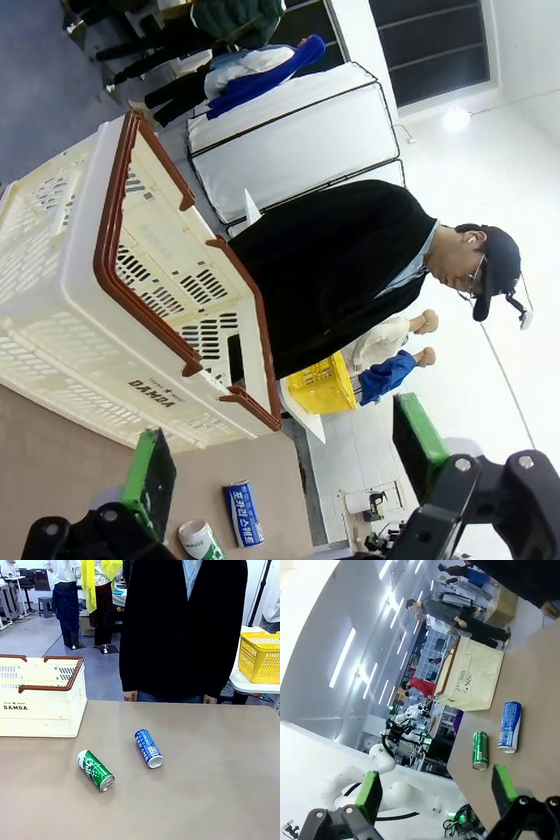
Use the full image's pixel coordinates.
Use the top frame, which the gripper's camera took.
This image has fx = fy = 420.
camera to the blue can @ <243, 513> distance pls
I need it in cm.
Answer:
I'd say 70.9 cm.
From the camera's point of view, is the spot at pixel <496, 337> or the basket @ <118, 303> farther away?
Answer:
The spot at pixel <496, 337> is the more distant one.
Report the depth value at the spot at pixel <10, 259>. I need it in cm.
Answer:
Looks like 35.4 cm.
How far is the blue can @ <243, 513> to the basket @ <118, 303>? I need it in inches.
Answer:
It's about 23.4 in.
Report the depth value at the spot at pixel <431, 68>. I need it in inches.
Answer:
About 170.8 in.
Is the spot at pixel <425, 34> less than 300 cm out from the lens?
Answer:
no
